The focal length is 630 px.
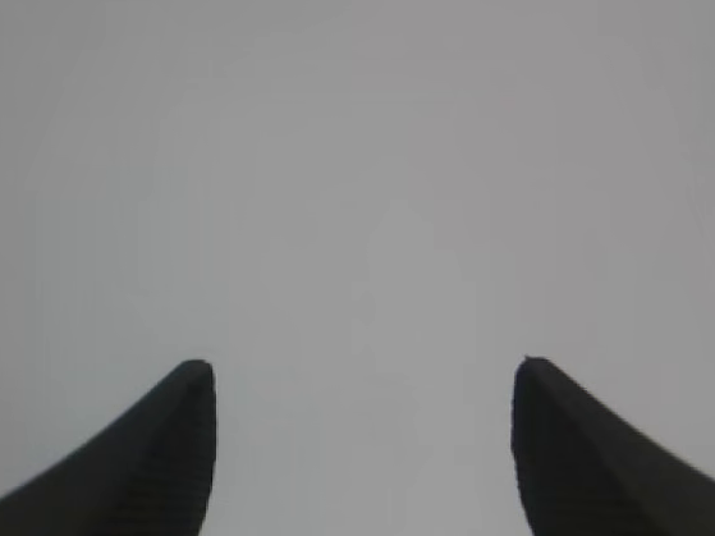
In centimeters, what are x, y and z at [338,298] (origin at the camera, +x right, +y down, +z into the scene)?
(-1.1, 1.7, 35.1)

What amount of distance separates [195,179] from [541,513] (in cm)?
28.4

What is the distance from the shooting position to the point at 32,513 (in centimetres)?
7.2

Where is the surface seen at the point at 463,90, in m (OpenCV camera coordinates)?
(0.061, -0.102, 0.357)

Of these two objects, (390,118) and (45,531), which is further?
(390,118)

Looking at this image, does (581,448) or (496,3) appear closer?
(581,448)

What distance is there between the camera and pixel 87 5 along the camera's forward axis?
13.65 inches

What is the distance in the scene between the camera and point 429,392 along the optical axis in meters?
0.353

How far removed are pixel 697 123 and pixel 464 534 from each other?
0.874 ft

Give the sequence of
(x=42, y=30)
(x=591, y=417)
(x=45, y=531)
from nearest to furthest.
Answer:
(x=45, y=531) → (x=591, y=417) → (x=42, y=30)

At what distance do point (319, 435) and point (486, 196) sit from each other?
0.163 metres

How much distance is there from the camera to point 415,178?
35.4 cm

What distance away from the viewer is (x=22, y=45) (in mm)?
344

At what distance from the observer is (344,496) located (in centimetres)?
35.1

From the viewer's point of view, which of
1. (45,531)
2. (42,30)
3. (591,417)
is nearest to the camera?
(45,531)

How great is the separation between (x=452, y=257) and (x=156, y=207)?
167mm

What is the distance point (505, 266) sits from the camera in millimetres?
356

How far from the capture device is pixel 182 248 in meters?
0.347

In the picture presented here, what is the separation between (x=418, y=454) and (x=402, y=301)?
85mm

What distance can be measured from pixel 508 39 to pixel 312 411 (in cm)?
23.8

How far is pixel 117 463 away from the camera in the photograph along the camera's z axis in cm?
8.3

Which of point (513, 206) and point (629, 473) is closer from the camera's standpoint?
point (629, 473)

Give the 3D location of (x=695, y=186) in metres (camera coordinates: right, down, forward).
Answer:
(0.193, -0.047, 0.363)
